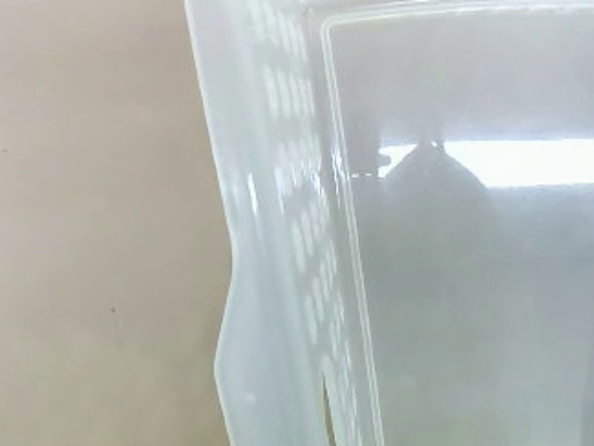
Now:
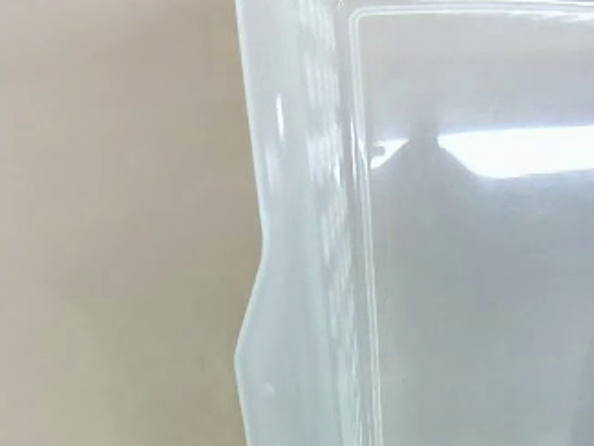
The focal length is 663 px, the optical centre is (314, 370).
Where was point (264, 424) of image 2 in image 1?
moved
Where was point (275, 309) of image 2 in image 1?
moved
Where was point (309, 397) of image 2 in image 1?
moved
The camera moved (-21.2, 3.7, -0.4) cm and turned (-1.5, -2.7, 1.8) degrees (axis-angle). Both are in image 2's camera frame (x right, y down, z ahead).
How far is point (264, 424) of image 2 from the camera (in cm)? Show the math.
Match in image 1: it moved, so can't triangulate
Depth ≈ 9.9 cm
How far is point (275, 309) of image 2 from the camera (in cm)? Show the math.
Match in image 1: it moved, so can't triangulate
Depth ≈ 9.8 cm
